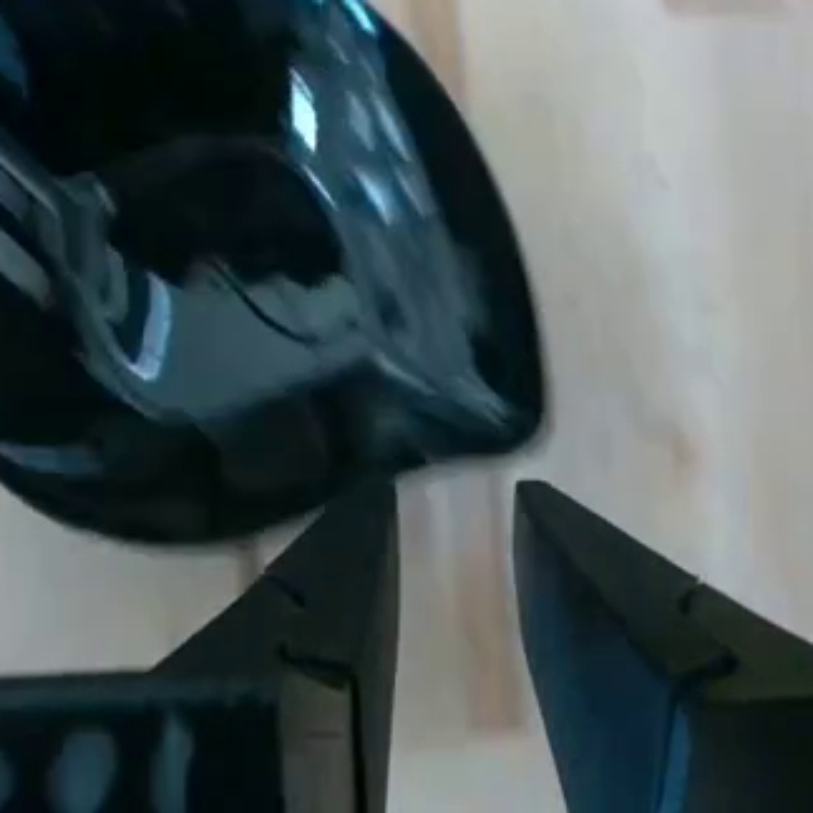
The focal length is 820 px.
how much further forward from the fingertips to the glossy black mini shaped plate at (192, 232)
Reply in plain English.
2.4 cm along the approach axis.

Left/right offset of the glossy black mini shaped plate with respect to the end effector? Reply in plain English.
Maybe 4.0 cm left.

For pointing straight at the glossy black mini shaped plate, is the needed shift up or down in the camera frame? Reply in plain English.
Shift up, then it points at the glossy black mini shaped plate.

